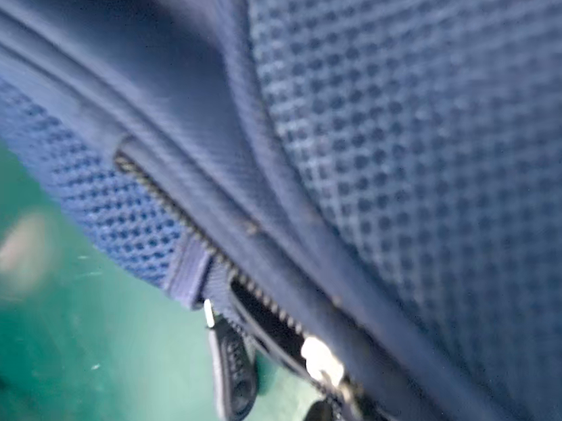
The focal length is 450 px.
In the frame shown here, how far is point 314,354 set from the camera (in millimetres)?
89

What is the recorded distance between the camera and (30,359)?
0.725 feet

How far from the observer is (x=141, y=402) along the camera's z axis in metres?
0.181

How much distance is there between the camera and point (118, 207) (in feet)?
0.357

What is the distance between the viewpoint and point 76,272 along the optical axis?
192 mm

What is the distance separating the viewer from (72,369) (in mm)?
204

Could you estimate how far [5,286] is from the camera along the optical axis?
8.81 inches

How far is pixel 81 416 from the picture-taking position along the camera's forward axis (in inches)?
8.08
